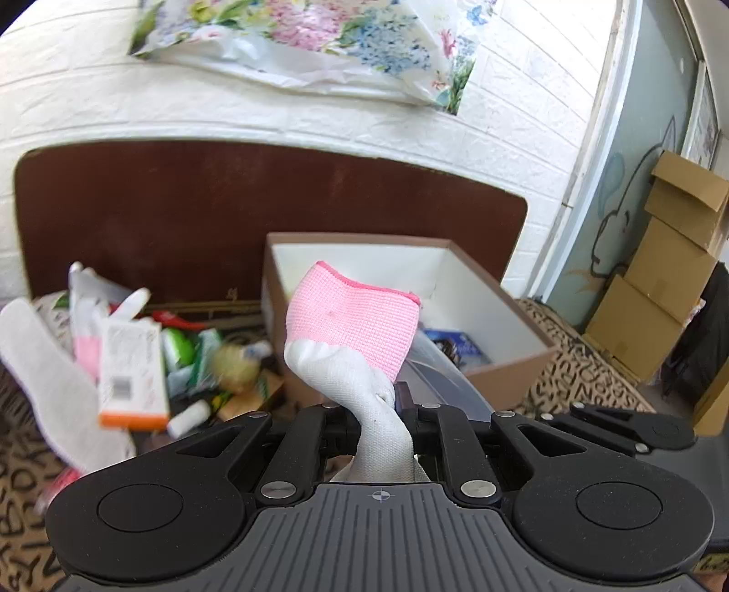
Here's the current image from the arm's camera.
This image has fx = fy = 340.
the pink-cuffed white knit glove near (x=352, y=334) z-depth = 15.8 centimetres.
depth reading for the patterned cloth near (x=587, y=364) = 58.5 centimetres.
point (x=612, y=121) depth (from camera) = 61.5 centimetres.
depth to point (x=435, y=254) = 55.4 centimetres.
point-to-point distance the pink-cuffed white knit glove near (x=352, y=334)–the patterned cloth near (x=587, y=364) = 61.4 centimetres.
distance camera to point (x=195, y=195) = 35.2 centimetres.
